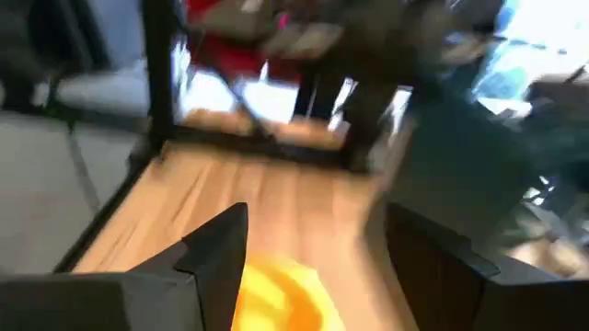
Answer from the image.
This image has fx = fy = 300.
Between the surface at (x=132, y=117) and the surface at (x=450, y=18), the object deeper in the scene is the surface at (x=132, y=117).
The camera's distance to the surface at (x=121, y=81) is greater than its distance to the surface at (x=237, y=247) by 233.1 cm.
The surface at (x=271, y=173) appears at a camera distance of 55.1 cm.
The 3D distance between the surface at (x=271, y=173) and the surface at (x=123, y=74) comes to 254.0 cm.
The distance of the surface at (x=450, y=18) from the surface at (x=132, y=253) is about 40.6 cm.
